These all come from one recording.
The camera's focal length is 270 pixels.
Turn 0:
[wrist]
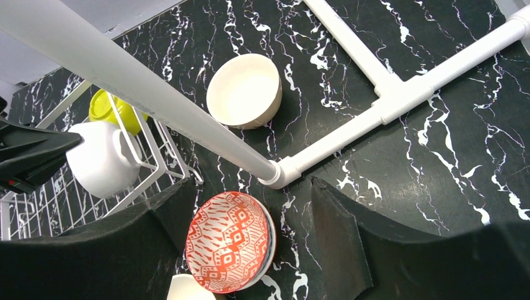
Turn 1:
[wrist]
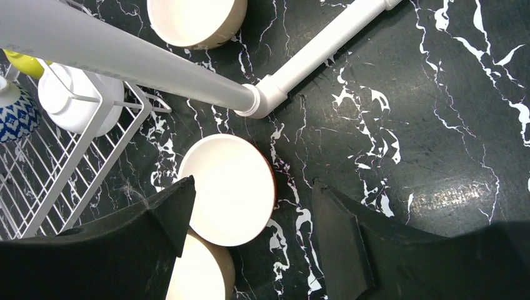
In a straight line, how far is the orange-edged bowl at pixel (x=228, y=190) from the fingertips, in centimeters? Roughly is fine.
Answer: 17
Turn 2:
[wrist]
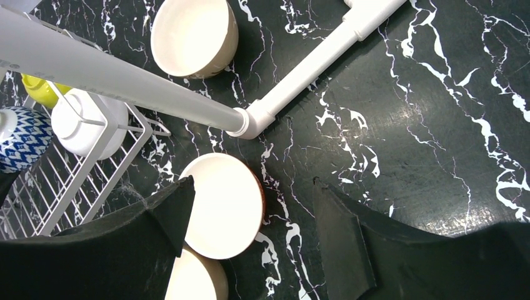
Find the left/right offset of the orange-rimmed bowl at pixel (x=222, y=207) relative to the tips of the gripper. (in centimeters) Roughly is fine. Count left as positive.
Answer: 4
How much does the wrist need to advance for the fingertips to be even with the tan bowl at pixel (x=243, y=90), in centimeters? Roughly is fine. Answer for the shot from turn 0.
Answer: 26
